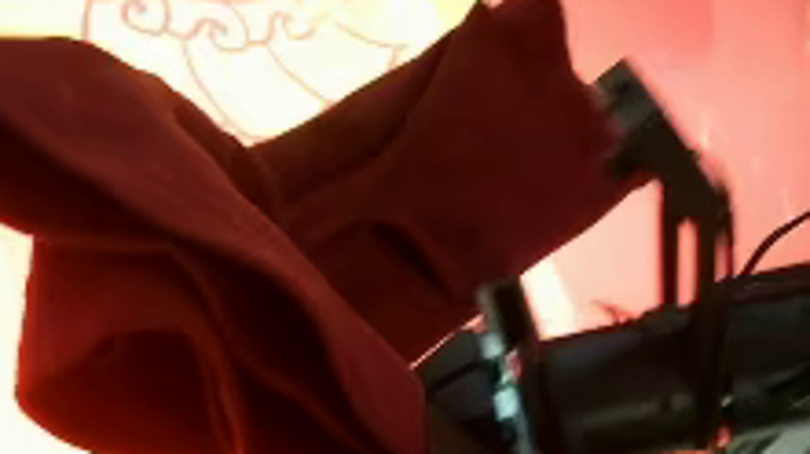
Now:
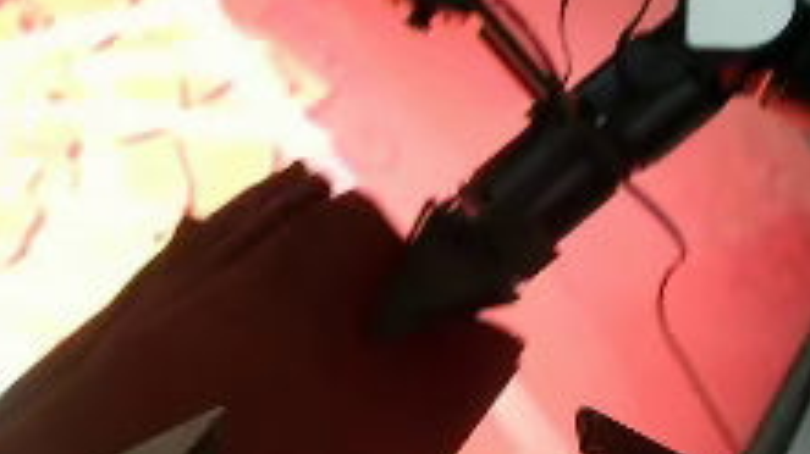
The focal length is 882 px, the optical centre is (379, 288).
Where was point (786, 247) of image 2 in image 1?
out of view
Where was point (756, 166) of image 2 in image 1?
out of view
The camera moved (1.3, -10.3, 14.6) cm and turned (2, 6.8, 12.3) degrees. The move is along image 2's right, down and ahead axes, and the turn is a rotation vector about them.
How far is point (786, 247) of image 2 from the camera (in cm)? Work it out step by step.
Same point in image 1: out of view, so can't triangulate
Estimated depth: about 77.3 cm
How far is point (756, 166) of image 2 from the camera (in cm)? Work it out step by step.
Same point in image 1: out of view, so can't triangulate
Estimated depth: about 80.1 cm
